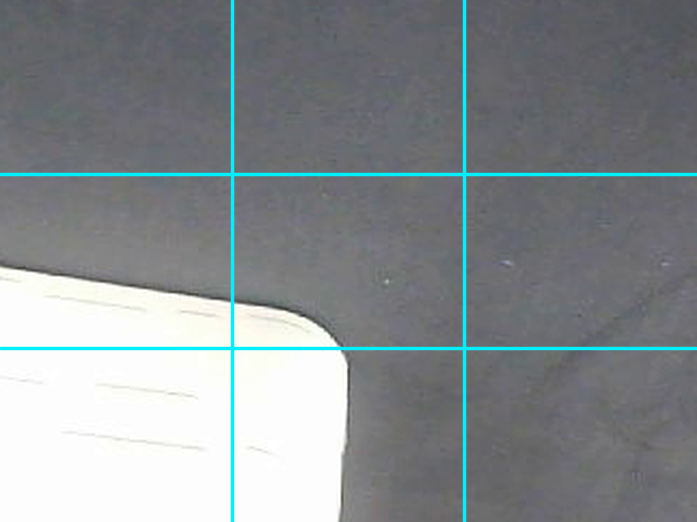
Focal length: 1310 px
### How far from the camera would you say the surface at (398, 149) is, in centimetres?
39.2 centimetres

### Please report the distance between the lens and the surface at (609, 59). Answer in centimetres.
36.6 centimetres

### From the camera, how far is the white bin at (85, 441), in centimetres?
37.6 centimetres

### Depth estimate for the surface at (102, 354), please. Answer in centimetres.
40.7 centimetres

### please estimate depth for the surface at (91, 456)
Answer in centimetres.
37.1 centimetres

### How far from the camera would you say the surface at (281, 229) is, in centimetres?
41.3 centimetres

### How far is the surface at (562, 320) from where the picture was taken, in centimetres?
41.8 centimetres

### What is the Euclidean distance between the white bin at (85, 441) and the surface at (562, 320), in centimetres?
14.9 centimetres

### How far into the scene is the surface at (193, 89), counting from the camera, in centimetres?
39.0 centimetres

